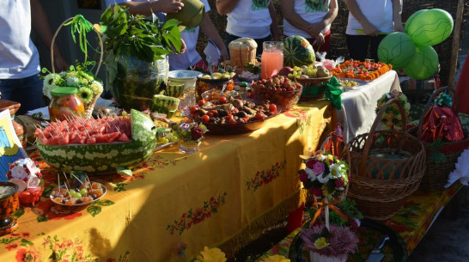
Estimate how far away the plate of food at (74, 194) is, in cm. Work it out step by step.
Endpoints: (49, 199), (106, 189)
Actual size ≈ 18.5 cm
Size in the image = √((106 - 49)² + (199 - 189)²) = 58 px
Focal length ≈ 430 px
Distance from the camera = focal length × actual size / size in the image = 430 × 18.5 / 58 = 137.2 cm
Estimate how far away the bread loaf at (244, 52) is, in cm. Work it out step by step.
Endpoints: (242, 37), (242, 67)
Actual size ≈ 21.1 cm
Size in the image = 67 - 37 = 30 px
Distance from the camera = focal length × actual size / size in the image = 430 × 21.1 / 30 = 302.4 cm
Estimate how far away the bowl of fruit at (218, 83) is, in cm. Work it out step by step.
Endpoints: (196, 86), (233, 82)
Actual size ≈ 22.8 cm
Size in the image = √((233 - 196)² + (86 - 82)²) = 37 px
Distance from the camera = focal length × actual size / size in the image = 430 × 22.8 / 37 = 265.0 cm
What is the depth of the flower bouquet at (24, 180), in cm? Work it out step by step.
Endpoints: (24, 158), (24, 206)
Actual size ≈ 15.4 cm
Size in the image = 206 - 158 = 48 px
Distance from the camera = focal length × actual size / size in the image = 430 × 15.4 / 48 = 138.0 cm
